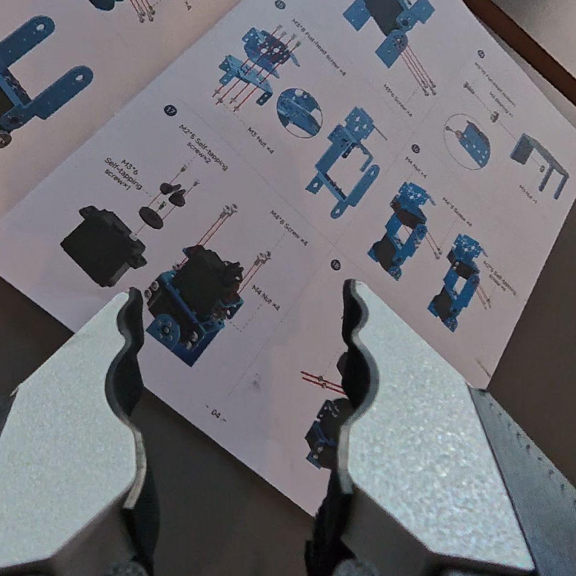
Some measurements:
measured distance the point at (565, 341) to the open assembly booklet seen at (234, 115) (centimetres) ... 21.3
the open assembly booklet seen at (234, 115) range from camera (centimetres) ... 20.4
range to the point at (480, 163) (centimetres) ... 26.7
3D dist the point at (457, 482) to the point at (477, 113) (centimetres) ... 25.2
the point at (457, 482) depth from viewpoint (centimetres) ... 7.3
